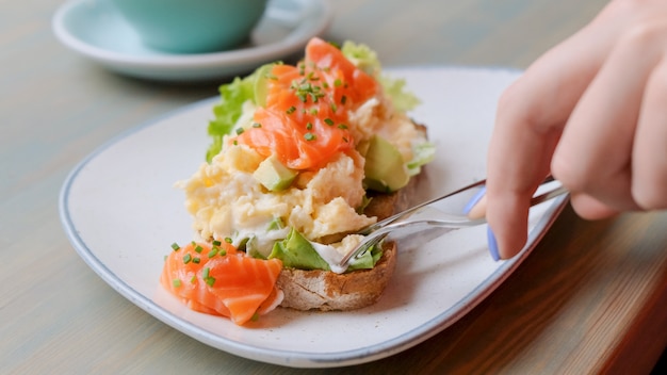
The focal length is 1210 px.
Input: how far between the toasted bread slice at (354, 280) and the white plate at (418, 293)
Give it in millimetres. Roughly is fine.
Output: 34 mm
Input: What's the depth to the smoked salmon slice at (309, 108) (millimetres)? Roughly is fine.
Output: 662 mm
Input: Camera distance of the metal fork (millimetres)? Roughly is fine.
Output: 615 mm
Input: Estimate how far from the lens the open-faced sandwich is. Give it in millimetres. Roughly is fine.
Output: 622 mm
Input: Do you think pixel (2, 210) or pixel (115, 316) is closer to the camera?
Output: pixel (115, 316)
